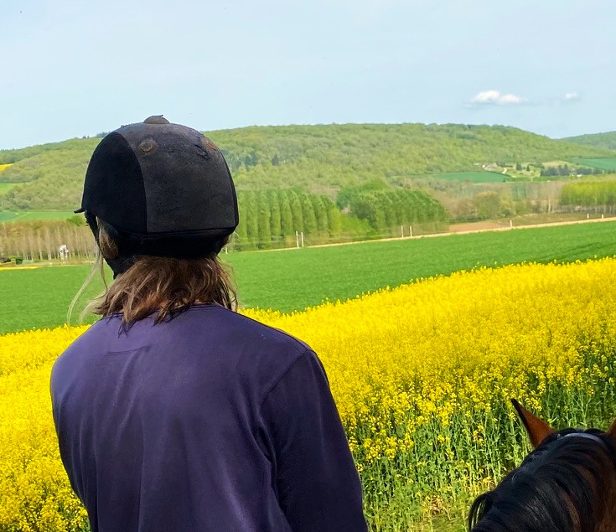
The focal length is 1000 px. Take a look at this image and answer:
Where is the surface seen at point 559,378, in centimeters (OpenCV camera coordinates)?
(302, 135, 1174)

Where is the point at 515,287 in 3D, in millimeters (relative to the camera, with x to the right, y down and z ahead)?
(3913, 407, 18594)

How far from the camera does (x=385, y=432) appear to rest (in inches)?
404

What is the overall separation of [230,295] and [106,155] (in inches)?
13.8

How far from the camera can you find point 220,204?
2.00 m

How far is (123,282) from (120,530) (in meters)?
0.47

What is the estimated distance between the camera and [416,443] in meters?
10.4

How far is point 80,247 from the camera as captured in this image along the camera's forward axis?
257 ft

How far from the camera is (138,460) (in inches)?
72.6

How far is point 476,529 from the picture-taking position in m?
2.69

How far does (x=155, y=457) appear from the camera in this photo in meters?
1.81

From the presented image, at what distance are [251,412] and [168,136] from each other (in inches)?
22.1

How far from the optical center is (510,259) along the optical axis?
52.6 metres

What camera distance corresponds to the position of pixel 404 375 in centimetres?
1145

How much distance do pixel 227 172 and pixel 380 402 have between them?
9.00m

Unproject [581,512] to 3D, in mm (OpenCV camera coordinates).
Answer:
(797, 720, 2810)

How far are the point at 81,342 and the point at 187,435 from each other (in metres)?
0.33

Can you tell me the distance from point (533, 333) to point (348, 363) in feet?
8.16
